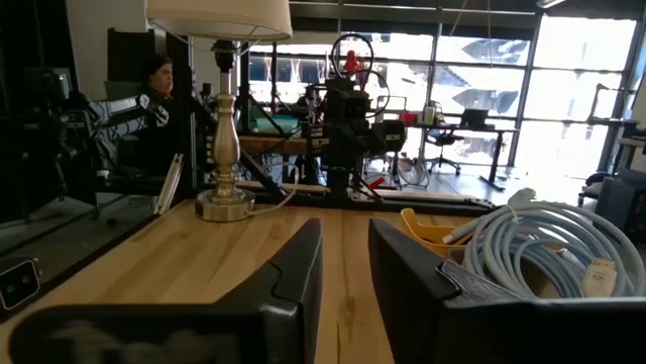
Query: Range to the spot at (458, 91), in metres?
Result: The z-distance from the camera to the spot at (458, 91) is 4.316 m.
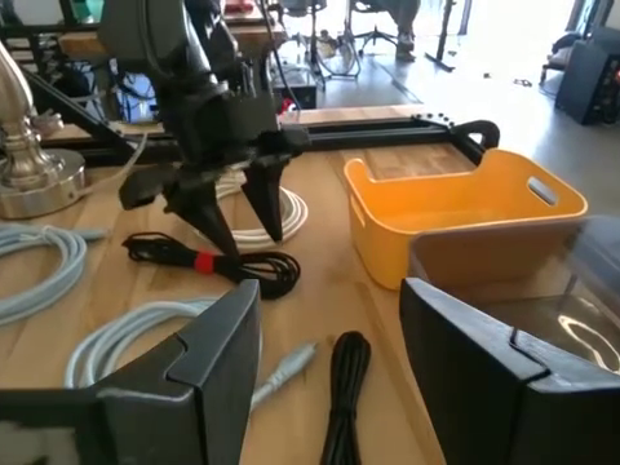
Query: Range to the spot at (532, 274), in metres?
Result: The z-distance from the camera to the spot at (532, 274) is 0.395 m.
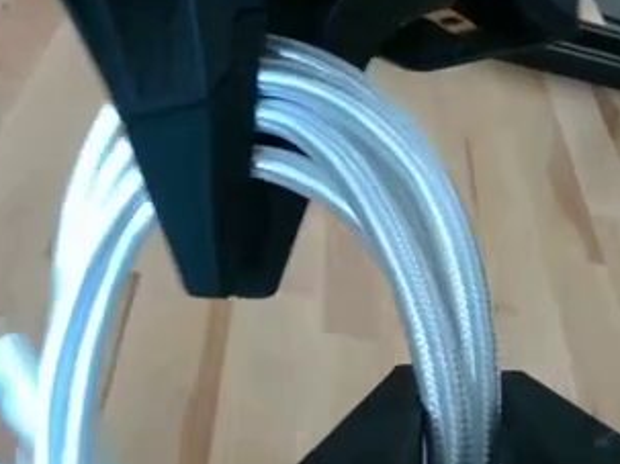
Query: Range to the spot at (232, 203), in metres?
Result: The z-distance from the camera to the spot at (232, 203) is 0.118 m.
